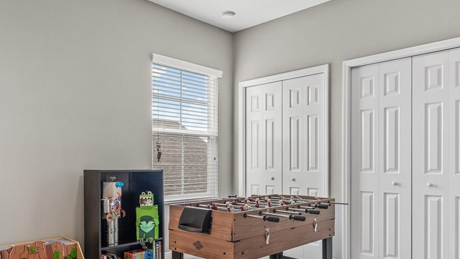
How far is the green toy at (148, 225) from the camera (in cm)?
389.8
